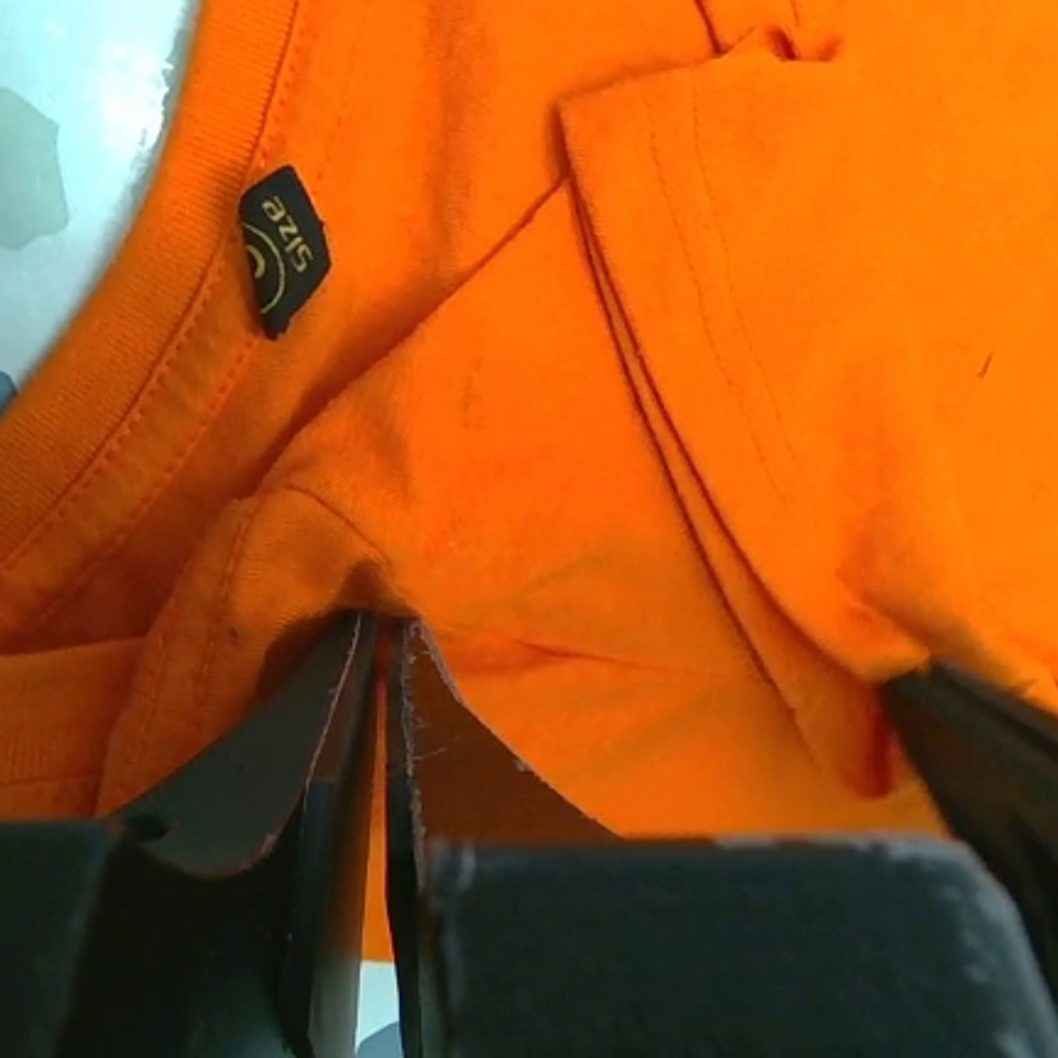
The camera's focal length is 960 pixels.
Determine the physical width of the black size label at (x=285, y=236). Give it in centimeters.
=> I'd put it at 1.1 cm.
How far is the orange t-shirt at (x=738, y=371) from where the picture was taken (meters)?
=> The depth is 0.166 m.
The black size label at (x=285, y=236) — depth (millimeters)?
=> That's 123 mm.
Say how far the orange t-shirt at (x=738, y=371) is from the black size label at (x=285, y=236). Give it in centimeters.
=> ~8.5 cm
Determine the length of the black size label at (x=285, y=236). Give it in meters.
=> That's around 0.018 m.
